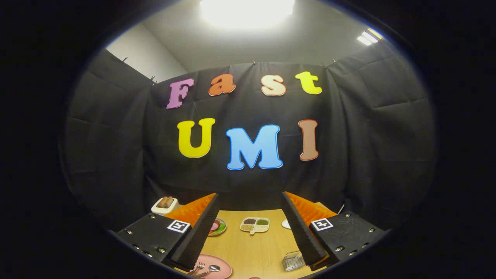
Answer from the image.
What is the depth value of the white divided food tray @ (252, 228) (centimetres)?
54.2 cm
